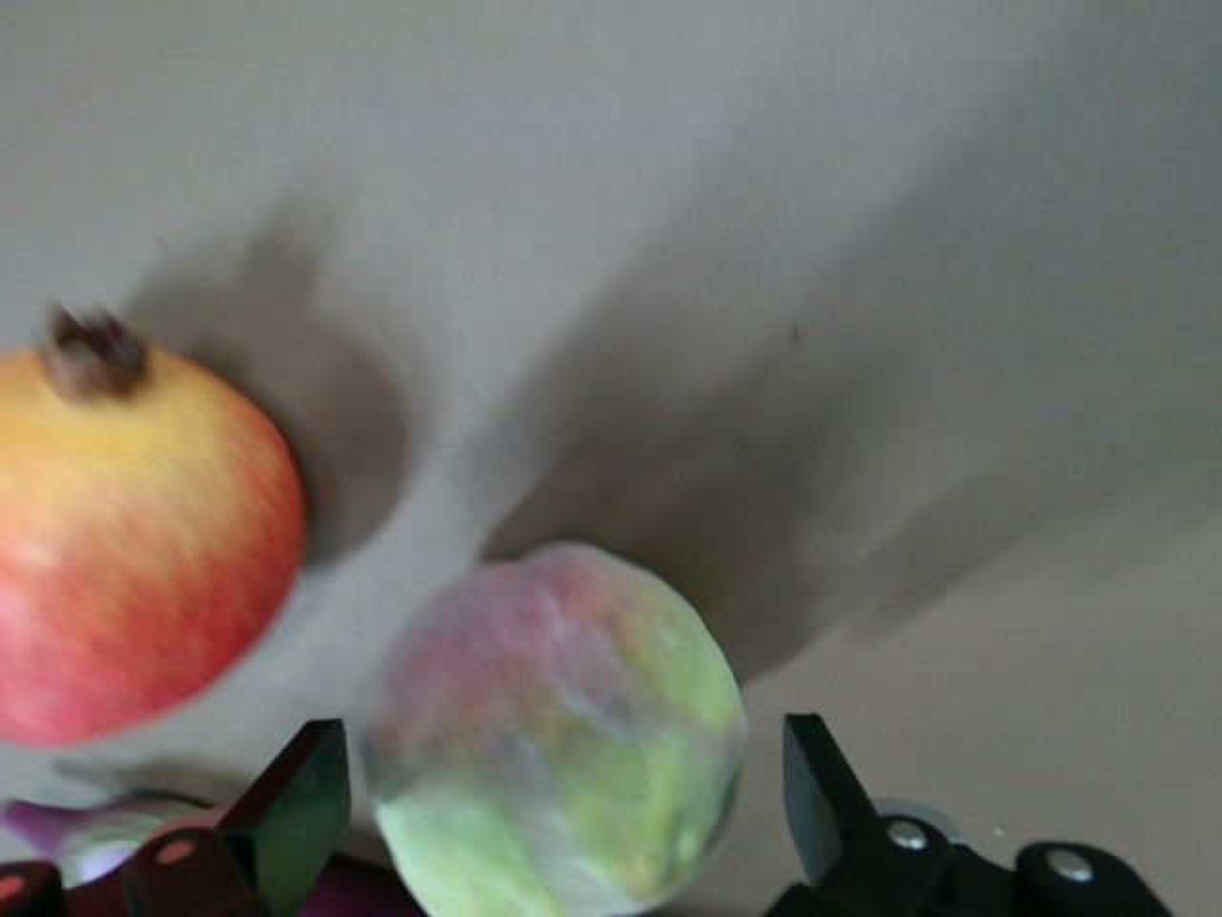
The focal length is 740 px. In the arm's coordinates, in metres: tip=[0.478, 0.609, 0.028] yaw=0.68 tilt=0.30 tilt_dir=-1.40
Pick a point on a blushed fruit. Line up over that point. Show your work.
Blushed fruit: at (558, 726)
Where the gripper would land: (567, 730)
Error right in the image ~ 0.004 m
Error up in the image ~ 0.026 m
Image right, in the arm's axes = (cos(yaw), sin(yaw)) = (cos(0.68), sin(0.68)) = (0.778, 0.629)
Image up, in the arm's axes = (-sin(yaw), cos(yaw)) = (-0.629, 0.778)
Move = error right * image right + error up * image up = 0.004 * (0.778, 0.629) + 0.026 * (-0.629, 0.778) = (-0.013, 0.023) m
New position = tip + move = (0.478, 0.609) + (-0.013, 0.023) = (0.465, 0.632) m
Length of the move = sqrt((-0.013)**2 + 0.023**2) = 0.026 m
Lined up already (within 0.02 m)? 0.026 >= 0.02, so no
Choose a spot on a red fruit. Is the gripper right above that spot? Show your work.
Red fruit: at (134, 545)
Where the gripper would land: (567, 730)
Error right in the image ~ -0.066 m
Error up in the image ~ 0.058 m
Image right, in the arm's axes = (cos(yaw), sin(yaw)) = (cos(0.68), sin(0.68)) = (0.778, 0.629)
Image up, in the arm's axes = (-sin(yaw), cos(yaw)) = (-0.629, 0.778)
Move = error right * image right + error up * image up = -0.066 * (0.778, 0.629) + 0.058 * (-0.629, 0.778) = (-0.088, 0.004) m
New position = tip + move = (0.478, 0.609) + (-0.088, 0.004) = (0.390, 0.613) m
Length of the move = sqrt((-0.088)**2 + 0.004**2) = 0.088 m
Lined up (within 0.02 m)? 0.088 >= 0.02, so no
